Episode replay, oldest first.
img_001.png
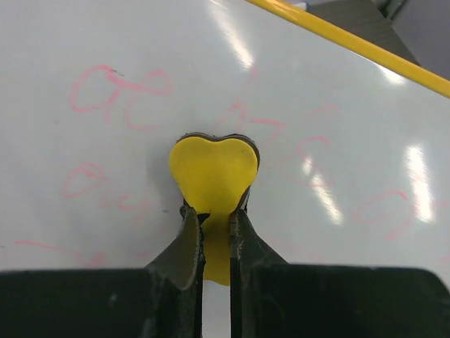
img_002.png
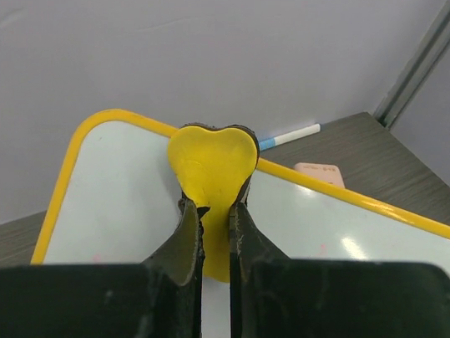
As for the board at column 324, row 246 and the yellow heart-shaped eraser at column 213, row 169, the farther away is the board.
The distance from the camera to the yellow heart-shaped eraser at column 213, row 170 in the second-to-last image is 0.13 m.
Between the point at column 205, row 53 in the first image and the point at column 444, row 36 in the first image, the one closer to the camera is the point at column 205, row 53 in the first image.
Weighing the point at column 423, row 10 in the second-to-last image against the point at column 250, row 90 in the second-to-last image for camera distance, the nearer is the point at column 250, row 90 in the second-to-last image.
